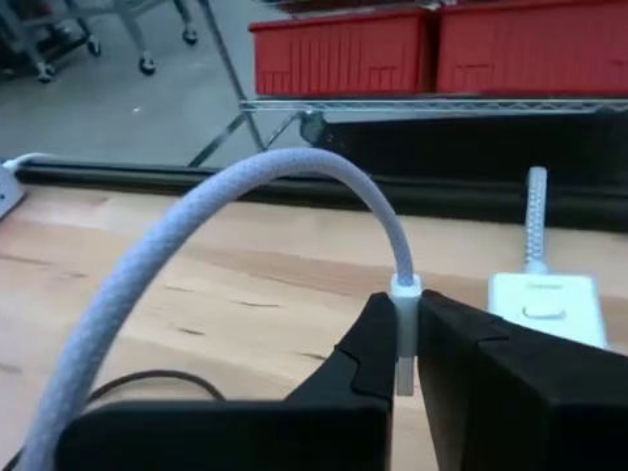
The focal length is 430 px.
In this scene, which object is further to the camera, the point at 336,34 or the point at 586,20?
the point at 336,34

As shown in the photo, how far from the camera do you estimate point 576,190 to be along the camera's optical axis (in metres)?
0.256

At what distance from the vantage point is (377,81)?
46.06 inches

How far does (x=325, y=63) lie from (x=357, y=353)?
1270 mm

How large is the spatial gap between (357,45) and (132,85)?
2437 millimetres

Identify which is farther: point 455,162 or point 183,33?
point 183,33

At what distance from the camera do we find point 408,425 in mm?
199

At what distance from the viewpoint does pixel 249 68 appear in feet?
4.610

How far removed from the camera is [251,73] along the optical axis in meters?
1.414

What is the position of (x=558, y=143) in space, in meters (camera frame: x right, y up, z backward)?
(0.338, 0.128, -0.557)

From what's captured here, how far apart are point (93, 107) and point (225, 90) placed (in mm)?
996

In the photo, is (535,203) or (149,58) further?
(149,58)

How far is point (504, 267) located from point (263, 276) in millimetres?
159

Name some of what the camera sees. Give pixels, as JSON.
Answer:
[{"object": "white braided USB cable", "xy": [166, 236]}]

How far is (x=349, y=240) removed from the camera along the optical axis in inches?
11.97

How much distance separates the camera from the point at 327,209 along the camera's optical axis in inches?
13.20

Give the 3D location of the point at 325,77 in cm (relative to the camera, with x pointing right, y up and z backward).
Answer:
(3.5, 46.1, -124.3)

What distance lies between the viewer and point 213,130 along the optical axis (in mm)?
2252
